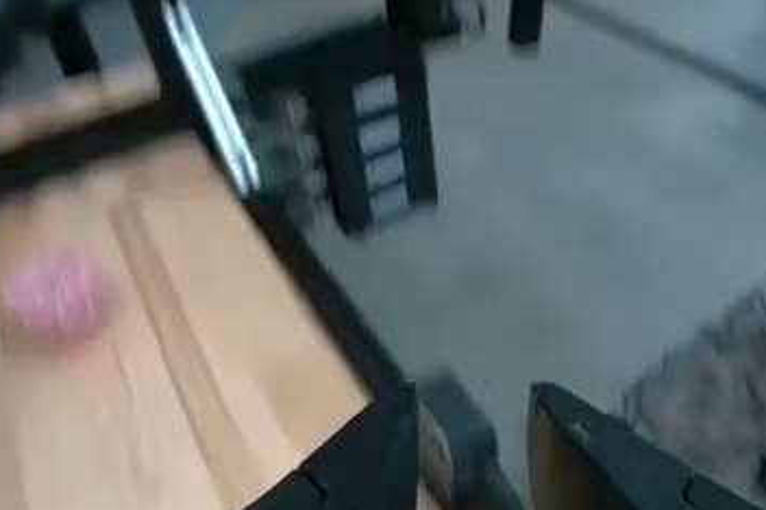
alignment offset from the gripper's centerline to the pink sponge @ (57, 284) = left by 23.6 centimeters, down by 9.6 centimeters
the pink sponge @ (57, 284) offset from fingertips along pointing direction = 33.2 centimeters
